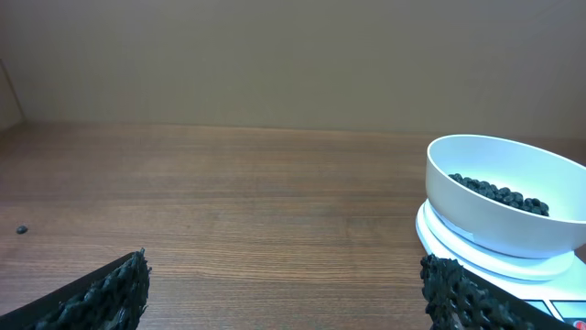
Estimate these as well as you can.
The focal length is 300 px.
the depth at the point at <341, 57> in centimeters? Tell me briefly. Roughly 55.5 centimetres.
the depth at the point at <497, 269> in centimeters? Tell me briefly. Roughly 27.4 centimetres.
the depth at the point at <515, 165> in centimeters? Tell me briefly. Roughly 36.0 centimetres.
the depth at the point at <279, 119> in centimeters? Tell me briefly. Roughly 61.5 centimetres.
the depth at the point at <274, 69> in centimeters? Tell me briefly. Roughly 56.6 centimetres.
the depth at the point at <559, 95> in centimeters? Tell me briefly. Roughly 59.4 centimetres.
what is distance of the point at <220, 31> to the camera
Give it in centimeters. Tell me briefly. 53.2 centimetres or so.
